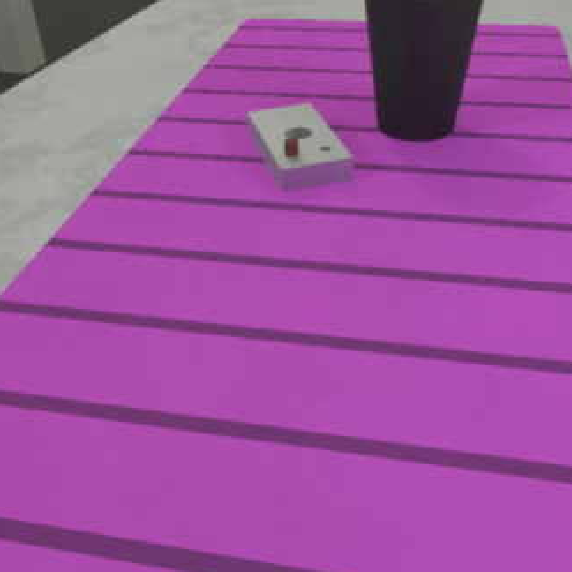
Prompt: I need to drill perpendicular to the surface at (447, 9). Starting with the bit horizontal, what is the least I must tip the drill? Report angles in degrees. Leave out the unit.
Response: 7

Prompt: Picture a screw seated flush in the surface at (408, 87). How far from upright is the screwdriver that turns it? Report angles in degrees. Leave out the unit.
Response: 83

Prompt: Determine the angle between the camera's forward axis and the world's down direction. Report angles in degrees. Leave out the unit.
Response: 53

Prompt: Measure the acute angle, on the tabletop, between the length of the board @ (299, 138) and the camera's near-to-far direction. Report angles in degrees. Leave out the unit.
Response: 14

